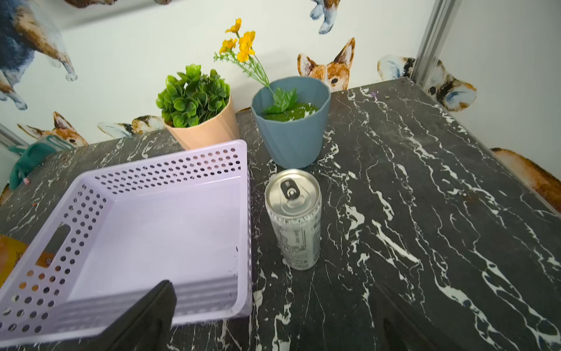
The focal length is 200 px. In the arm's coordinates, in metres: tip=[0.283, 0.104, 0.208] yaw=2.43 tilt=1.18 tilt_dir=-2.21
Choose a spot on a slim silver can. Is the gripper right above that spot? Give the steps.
Slim silver can: pixel (293, 194)
Going straight down, the gripper lands at: (302, 332)
Error right in the picture ≈ 0.010 m, after correcting for the viewing angle (in raw pixels, the point is left of the landing spot)
Error up in the picture ≈ 0.091 m
Picture right, in the arm's axes = (cos(yaw), sin(yaw)) = (cos(2.43), sin(2.43)) = (-0.757, 0.653)
Picture up, in the arm's axes = (-sin(yaw), cos(yaw)) = (-0.653, -0.757)
Move = error right · picture right + error up · picture up = 0.010 · (-0.757, 0.653) + 0.091 · (-0.653, -0.757) = (-0.067, -0.062) m
New position = tip + move = (0.283, 0.104) + (-0.067, -0.062) = (0.216, 0.042) m
Distance to move = √((-0.067)² + (-0.062)²) = 0.091 m
Lined up (within 0.02 m)? 0.091 ≥ 0.02, so no
